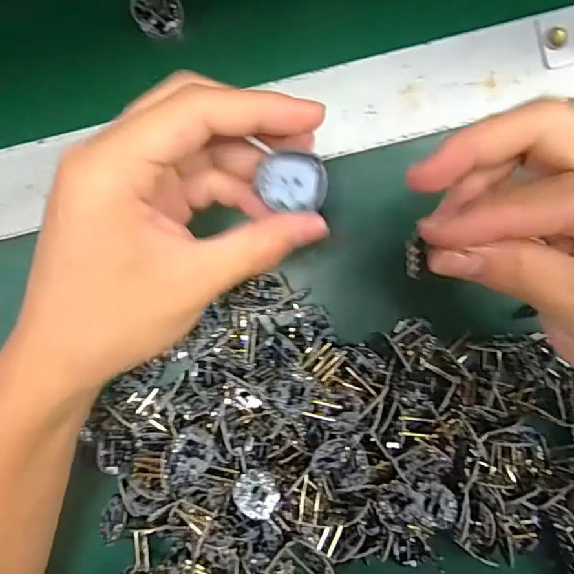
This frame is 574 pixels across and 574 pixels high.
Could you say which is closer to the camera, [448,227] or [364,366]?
[448,227]

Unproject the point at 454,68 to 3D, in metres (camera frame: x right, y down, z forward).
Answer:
(0.093, -0.121, 0.288)

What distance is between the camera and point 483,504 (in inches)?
10.96

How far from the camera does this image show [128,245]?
170 millimetres

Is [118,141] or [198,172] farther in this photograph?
[198,172]

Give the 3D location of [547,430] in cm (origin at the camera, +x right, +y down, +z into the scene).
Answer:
(15.0, 8.3, 29.7)

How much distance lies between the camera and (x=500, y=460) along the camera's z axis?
28.8cm

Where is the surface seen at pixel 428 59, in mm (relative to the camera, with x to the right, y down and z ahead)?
(78, -126, 287)

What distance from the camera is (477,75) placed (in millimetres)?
288

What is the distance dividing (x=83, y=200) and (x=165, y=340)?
6.0 centimetres

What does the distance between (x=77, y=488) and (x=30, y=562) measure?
0.054 metres

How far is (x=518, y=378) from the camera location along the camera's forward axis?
0.291 metres

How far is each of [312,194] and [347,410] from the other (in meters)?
0.113

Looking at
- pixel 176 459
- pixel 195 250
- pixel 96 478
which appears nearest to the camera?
pixel 195 250

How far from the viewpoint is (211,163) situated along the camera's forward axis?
0.694 feet

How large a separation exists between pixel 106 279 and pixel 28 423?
0.067 metres

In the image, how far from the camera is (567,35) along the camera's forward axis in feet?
0.935

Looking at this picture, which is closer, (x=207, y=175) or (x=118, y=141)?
(x=118, y=141)

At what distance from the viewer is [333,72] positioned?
0.949 feet

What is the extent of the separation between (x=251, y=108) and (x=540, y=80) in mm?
201

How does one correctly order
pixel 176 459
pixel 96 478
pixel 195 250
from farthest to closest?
pixel 96 478 > pixel 176 459 > pixel 195 250

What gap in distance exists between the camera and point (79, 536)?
11.84 inches

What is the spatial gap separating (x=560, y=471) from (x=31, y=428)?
26.7 cm
